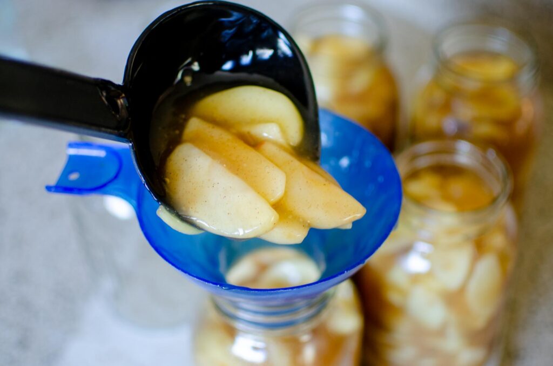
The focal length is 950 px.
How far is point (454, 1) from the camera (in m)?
0.82
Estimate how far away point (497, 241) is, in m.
0.55
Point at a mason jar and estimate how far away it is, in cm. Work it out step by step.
Position in the image: (484, 94)
Endpoints: (451, 26), (520, 202)
Span in the image = √((520 − 451)² + (202 − 26)²) = 189 px
Real span ≈ 12.6 cm
Distance from the camera = focal length × real span / span in the image = 950 × 12.6 / 189 = 63.3 cm
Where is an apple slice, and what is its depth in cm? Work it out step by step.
Position in the image: (214, 196)
Endpoints: (167, 161), (267, 231)
Span in the image = √((267 − 167)² + (231 − 161)²) = 122 px
Real span ≈ 5.5 cm
Distance from the camera = focal length × real span / span in the image = 950 × 5.5 / 122 = 42.8 cm
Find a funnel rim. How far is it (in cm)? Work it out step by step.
Position in the image: (309, 285)
Endpoints: (201, 283), (400, 188)
Span in the image = √((400 − 201)² + (283 − 188)²) = 221 px
Real span ≈ 10.0 cm
Distance from the camera = focal length × real span / span in the image = 950 × 10.0 / 221 = 43.0 cm
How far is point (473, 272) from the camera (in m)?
0.54
